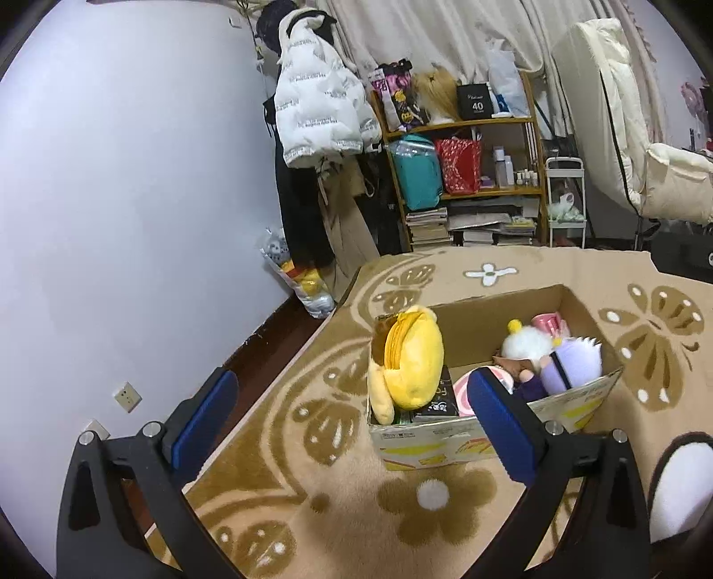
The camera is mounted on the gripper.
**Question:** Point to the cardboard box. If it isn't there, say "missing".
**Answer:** column 489, row 307

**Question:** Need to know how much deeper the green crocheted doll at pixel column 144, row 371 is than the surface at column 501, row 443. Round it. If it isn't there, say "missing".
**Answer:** missing

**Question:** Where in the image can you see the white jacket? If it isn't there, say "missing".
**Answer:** column 316, row 116

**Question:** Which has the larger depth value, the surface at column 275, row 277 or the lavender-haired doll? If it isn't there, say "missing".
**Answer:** the surface at column 275, row 277

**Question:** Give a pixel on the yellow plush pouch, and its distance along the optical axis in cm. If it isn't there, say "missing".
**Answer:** column 412, row 360, 20 cm

